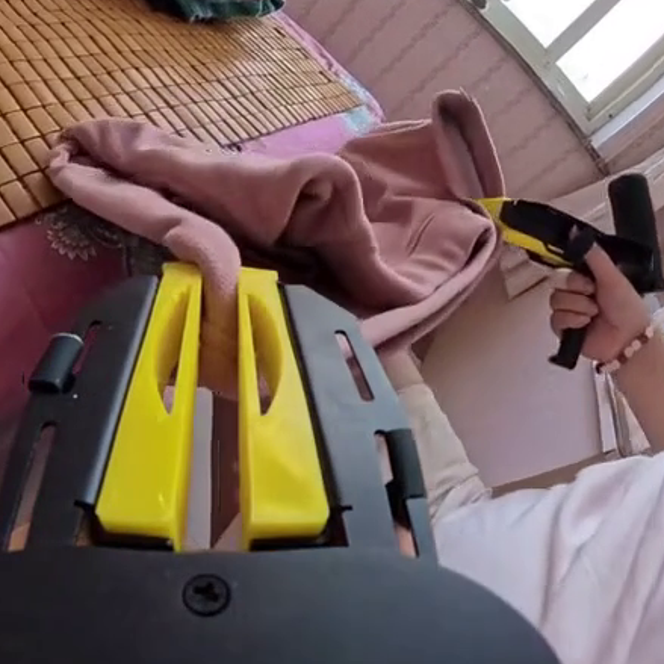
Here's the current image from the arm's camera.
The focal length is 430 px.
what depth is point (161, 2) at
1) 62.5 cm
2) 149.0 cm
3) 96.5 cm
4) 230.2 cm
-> 1
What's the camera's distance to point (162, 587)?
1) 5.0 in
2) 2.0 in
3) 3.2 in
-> 2
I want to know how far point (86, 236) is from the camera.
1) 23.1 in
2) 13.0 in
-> 2
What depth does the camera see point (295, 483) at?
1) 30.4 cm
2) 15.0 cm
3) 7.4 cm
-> 3
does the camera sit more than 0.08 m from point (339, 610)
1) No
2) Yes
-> 1
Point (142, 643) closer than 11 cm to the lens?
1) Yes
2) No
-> 1
